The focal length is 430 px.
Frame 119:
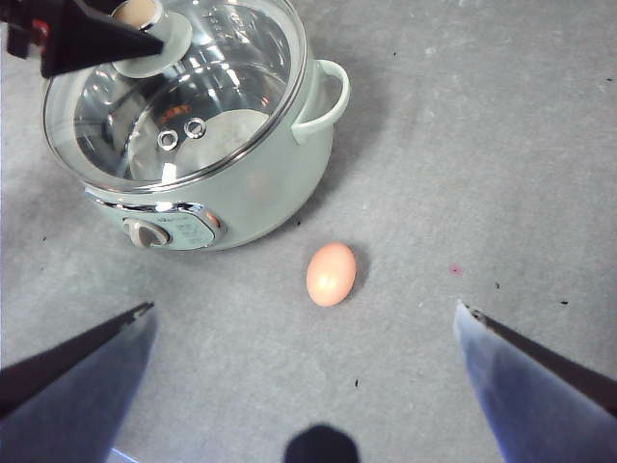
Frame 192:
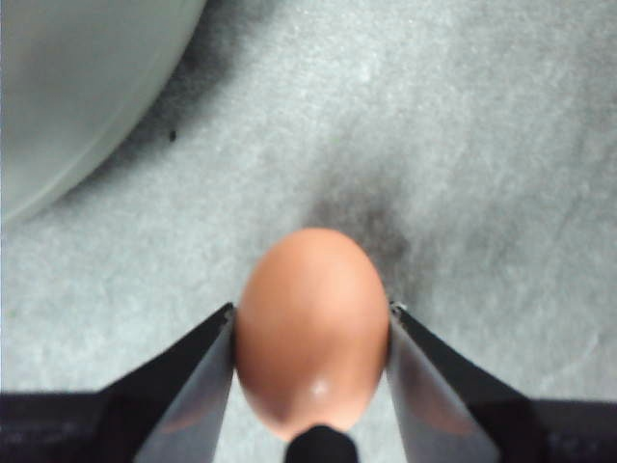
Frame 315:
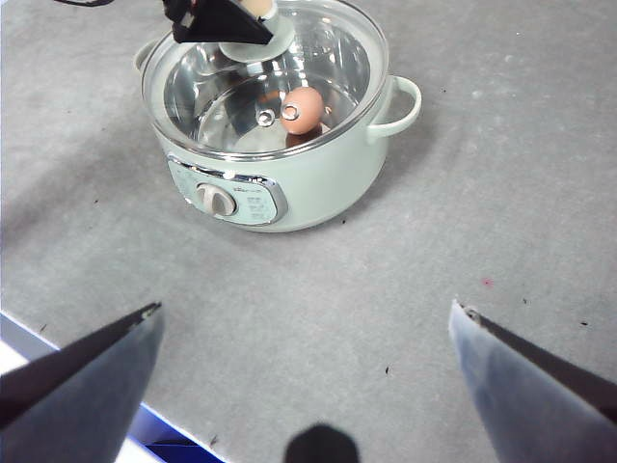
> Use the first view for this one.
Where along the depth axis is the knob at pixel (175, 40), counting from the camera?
Around 34 centimetres
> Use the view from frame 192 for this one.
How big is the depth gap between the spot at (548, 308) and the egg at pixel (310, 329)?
Around 3 centimetres
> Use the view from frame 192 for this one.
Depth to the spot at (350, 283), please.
Around 11 centimetres
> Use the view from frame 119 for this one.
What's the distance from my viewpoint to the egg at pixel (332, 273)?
Around 38 centimetres
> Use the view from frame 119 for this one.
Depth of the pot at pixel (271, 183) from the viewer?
Around 37 centimetres
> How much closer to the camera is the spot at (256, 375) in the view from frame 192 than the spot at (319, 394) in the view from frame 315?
28 centimetres
